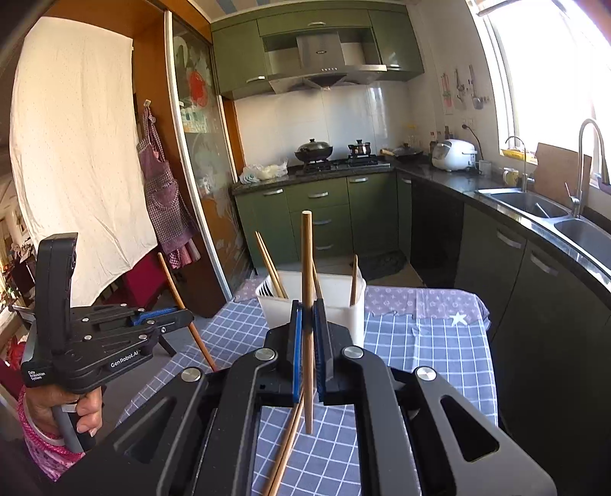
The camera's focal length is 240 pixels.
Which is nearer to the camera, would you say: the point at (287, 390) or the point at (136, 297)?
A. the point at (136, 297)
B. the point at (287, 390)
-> B.
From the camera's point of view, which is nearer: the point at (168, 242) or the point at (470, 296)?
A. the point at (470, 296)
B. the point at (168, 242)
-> A.
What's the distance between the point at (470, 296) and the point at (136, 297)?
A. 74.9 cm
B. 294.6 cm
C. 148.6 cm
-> C.
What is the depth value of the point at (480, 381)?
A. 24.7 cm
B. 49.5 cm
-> A.
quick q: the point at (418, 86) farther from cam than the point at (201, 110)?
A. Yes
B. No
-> A.
